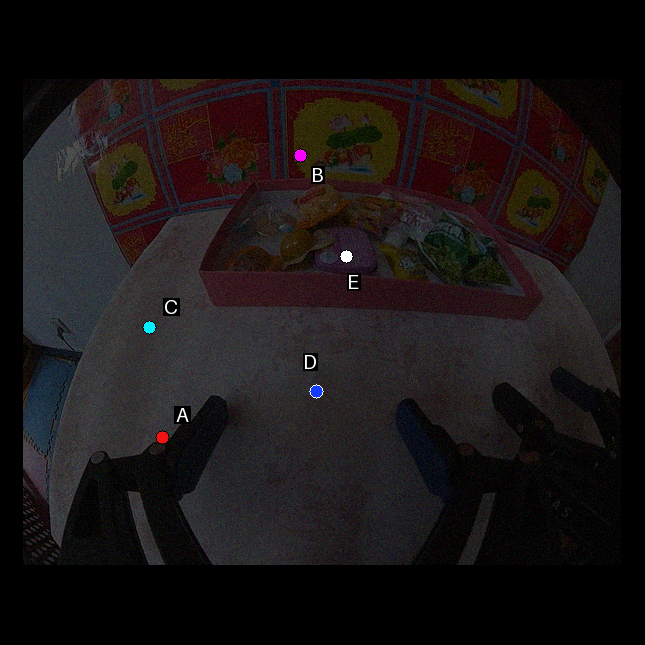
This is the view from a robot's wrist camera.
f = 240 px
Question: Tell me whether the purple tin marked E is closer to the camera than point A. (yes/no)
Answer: no

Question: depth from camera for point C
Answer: about 13.7 centimetres

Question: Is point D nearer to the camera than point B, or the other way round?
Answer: point D

